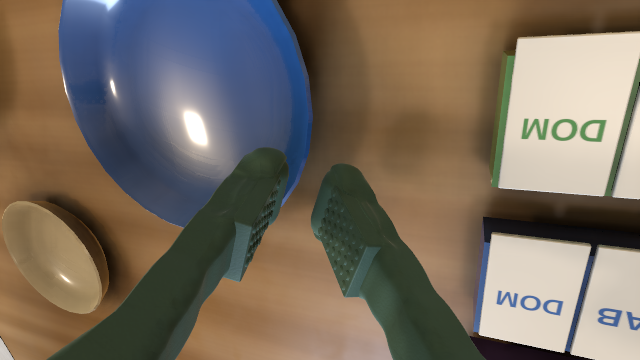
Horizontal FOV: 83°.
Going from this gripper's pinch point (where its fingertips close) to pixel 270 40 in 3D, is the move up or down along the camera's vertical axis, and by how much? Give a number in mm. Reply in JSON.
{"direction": "up", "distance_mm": 66}

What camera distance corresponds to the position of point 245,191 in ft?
0.35

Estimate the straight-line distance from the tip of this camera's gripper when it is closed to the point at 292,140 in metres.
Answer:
0.04

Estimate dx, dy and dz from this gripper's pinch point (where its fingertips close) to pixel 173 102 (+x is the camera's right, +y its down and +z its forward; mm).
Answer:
(-72, -46, 62)

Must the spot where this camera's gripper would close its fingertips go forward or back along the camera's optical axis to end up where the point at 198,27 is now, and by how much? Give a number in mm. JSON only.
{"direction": "forward", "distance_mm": 39}

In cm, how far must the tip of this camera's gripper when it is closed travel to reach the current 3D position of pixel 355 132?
4.9

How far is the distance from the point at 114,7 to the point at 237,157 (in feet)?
0.31

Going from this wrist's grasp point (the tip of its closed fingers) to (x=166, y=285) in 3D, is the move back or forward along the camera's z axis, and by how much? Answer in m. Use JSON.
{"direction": "back", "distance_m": 0.063}

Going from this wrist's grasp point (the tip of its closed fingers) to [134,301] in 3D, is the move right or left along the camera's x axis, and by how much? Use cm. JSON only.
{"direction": "left", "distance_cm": 2.7}

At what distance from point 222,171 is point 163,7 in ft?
0.28

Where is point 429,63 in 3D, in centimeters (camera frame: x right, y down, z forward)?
(4.4, -4.7, 14.7)

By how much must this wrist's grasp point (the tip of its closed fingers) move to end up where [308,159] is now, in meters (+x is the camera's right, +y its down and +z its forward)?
(0.002, -0.014, 0.049)

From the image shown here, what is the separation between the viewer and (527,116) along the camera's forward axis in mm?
120

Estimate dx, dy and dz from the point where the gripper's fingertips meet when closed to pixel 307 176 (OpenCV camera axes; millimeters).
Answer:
(1, -6, 53)

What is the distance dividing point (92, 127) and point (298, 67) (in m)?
0.13

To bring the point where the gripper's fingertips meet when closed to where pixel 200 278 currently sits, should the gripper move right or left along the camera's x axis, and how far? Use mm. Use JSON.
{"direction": "left", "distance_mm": 18}

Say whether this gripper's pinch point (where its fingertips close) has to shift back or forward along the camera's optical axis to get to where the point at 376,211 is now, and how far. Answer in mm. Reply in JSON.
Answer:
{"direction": "back", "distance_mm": 18}

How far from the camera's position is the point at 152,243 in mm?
254

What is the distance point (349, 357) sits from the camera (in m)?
0.23

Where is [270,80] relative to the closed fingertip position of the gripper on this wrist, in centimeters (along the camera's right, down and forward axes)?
(-1.6, -5.0, 3.6)
